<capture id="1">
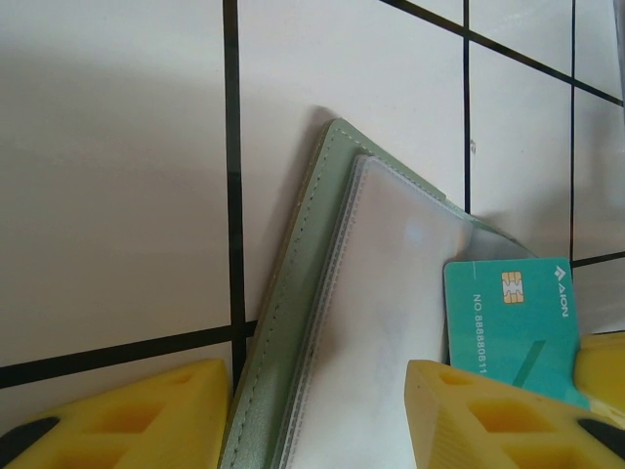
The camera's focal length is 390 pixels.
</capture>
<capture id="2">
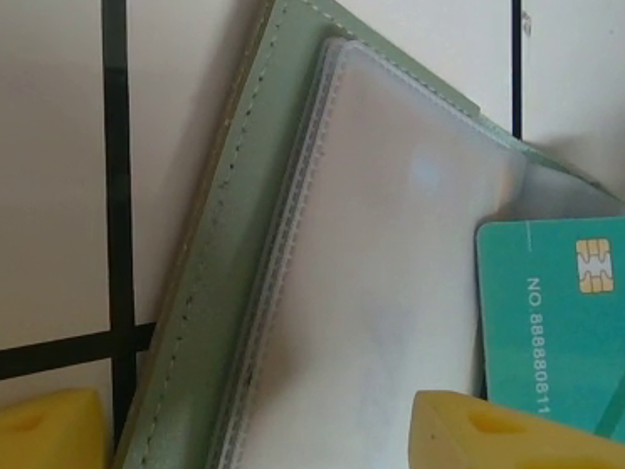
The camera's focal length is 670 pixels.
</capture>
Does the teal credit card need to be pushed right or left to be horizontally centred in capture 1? left
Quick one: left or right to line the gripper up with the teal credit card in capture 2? right
